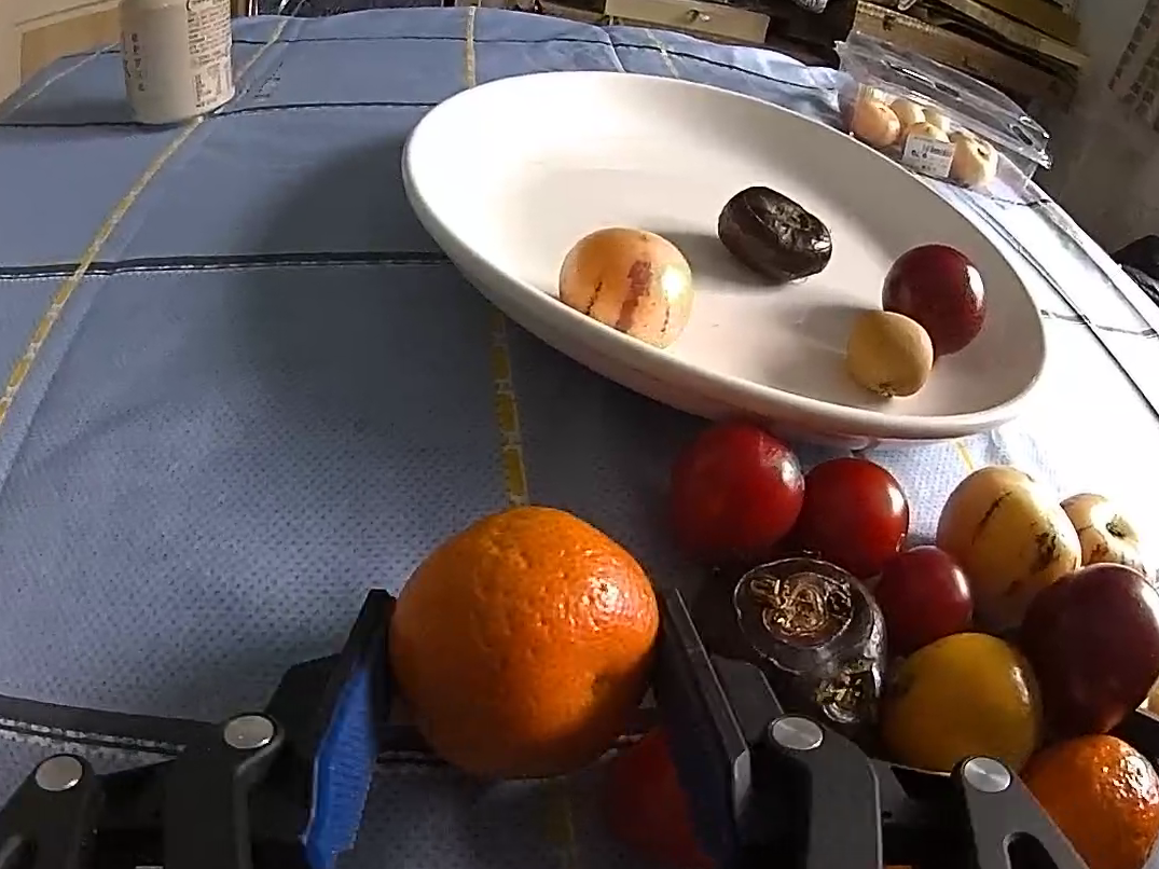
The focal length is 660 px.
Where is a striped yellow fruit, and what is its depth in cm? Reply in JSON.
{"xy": [628, 288], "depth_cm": 16.8}
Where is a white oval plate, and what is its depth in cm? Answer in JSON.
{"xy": [523, 180], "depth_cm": 25.5}
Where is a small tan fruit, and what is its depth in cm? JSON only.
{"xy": [890, 353], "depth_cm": 18.0}
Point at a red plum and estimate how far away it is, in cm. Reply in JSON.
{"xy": [935, 299], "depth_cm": 19.3}
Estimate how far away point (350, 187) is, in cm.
25.9
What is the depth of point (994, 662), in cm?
10.6
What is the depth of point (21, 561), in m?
0.129
